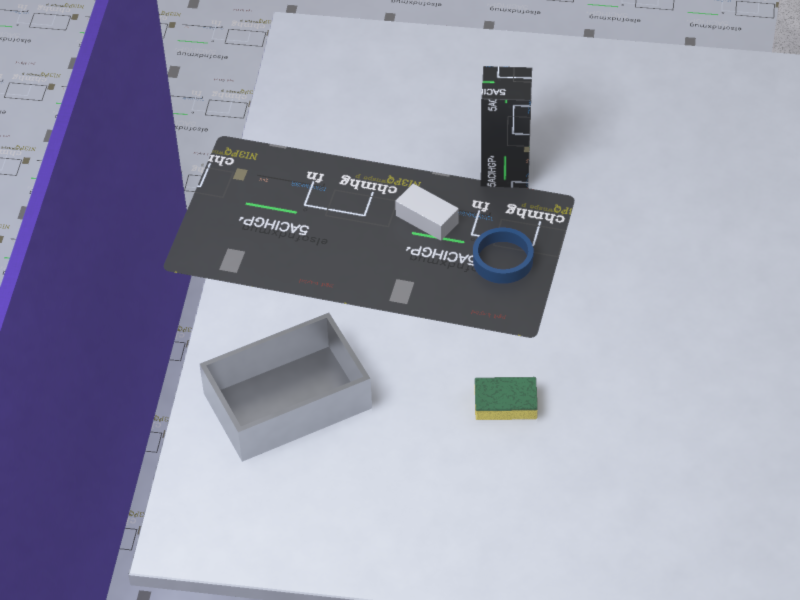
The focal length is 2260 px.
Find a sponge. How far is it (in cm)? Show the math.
Position in the image: (506, 398)
Edges: (475, 398), (536, 398)
Apparent size = 536 - 475 = 61 px
Real size ≈ 8.7 cm
Distance = focal length × real size / apparent size = 2260 × 8.7 / 61 = 322.3 cm
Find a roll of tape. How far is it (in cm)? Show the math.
Position in the image: (502, 273)
Edges: (473, 256), (532, 256)
Apparent size = 532 - 473 = 59 px
Real size ≈ 8.9 cm
Distance = focal length × real size / apparent size = 2260 × 8.9 / 59 = 340.9 cm
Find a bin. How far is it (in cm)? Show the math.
Position in the image: (286, 386)
Edges: (216, 414), (356, 357)
Apparent size = √((356 - 216)² + (414 - 357)²) = 151 px
Real size ≈ 21.6 cm
Distance = focal length × real size / apparent size = 2260 × 21.6 / 151 = 323.3 cm
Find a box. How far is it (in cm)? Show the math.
Position in the image: (505, 126)
Edges: (481, 126), (530, 127)
Apparent size = √((530 - 481)² + (127 - 126)²) = 49 px
Real size ≈ 7.4 cm
Distance = focal length × real size / apparent size = 2260 × 7.4 / 49 = 341.3 cm
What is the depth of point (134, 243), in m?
3.829
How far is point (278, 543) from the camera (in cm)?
310.8
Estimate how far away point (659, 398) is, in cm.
325.3
